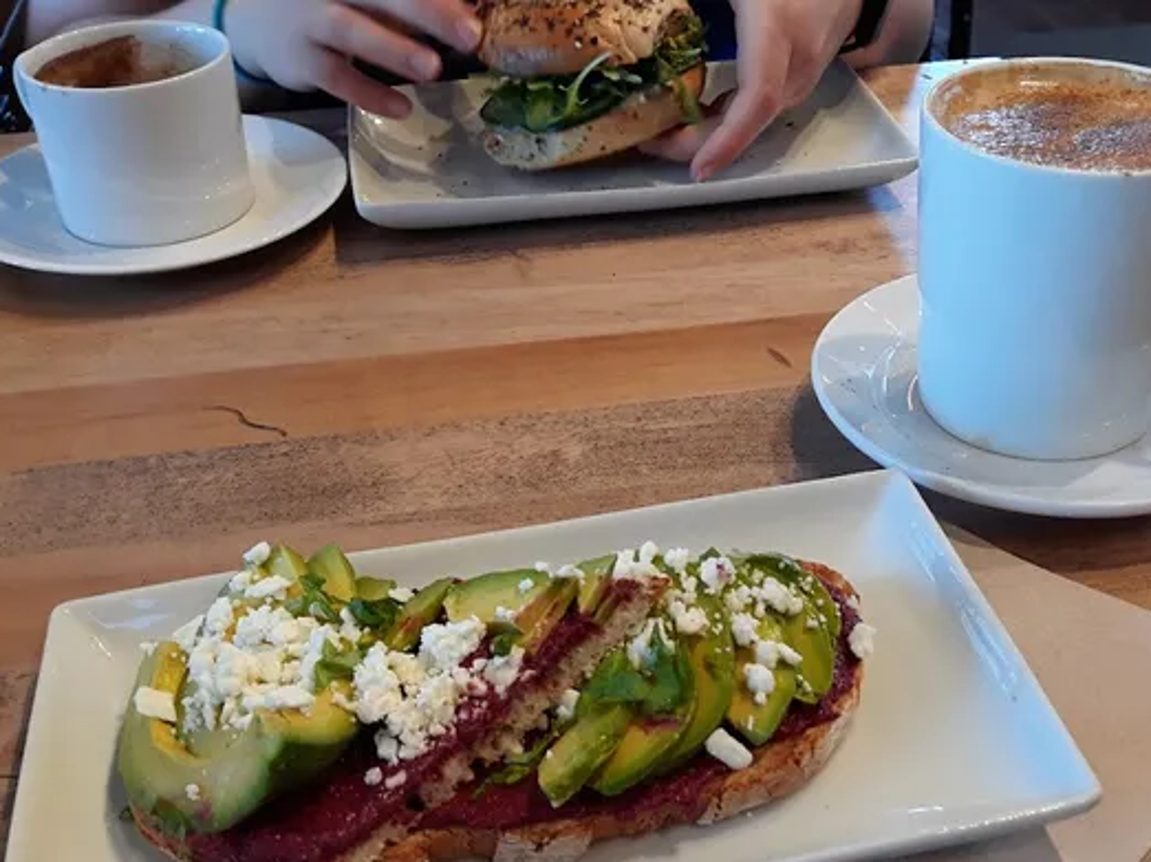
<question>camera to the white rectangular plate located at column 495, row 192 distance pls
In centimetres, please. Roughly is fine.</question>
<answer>70</answer>
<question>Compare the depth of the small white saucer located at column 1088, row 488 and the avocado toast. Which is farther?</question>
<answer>small white saucer</answer>
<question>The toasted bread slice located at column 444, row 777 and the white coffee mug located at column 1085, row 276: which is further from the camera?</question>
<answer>white coffee mug</answer>
